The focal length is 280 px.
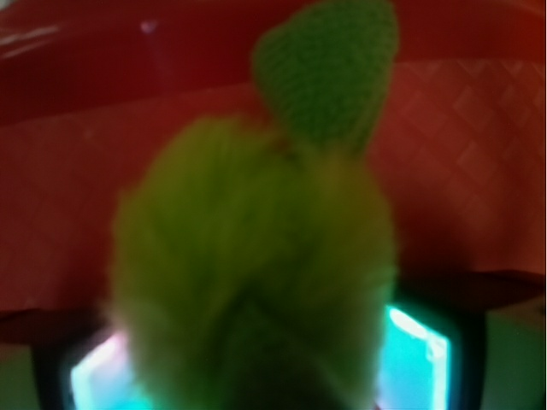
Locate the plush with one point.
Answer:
(256, 255)

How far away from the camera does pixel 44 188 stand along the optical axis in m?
0.066

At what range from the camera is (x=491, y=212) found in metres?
0.070
